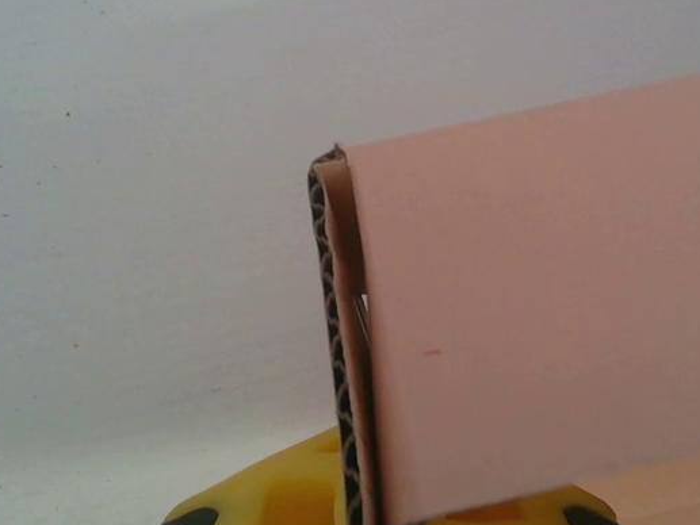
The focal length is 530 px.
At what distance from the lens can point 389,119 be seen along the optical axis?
0.156 meters

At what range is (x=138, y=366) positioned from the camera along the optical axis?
14.5cm

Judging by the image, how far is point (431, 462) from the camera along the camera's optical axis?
5.3cm

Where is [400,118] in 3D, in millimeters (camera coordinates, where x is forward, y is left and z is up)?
(157, -15, 43)

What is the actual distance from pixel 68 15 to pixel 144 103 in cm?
3.6

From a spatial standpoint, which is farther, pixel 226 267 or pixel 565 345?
pixel 226 267

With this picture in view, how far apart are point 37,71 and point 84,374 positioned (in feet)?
0.289

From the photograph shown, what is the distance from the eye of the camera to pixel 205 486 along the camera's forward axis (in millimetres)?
142

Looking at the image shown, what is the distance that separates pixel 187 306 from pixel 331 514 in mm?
88

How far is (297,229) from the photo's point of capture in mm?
151

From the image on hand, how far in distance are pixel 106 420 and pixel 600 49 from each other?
0.594ft

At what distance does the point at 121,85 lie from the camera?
0.155 meters

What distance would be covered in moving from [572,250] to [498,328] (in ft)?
0.043

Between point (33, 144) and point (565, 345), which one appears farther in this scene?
point (33, 144)

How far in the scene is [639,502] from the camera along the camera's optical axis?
138 millimetres

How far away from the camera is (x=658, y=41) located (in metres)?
0.163

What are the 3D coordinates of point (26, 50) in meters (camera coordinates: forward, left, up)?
(0.155, 0.094, 0.062)

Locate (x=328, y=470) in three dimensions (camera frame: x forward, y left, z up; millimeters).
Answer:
(73, 3, -28)

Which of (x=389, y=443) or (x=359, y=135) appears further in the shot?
(x=359, y=135)

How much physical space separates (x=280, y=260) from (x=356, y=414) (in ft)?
0.298

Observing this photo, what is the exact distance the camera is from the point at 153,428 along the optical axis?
0.470ft
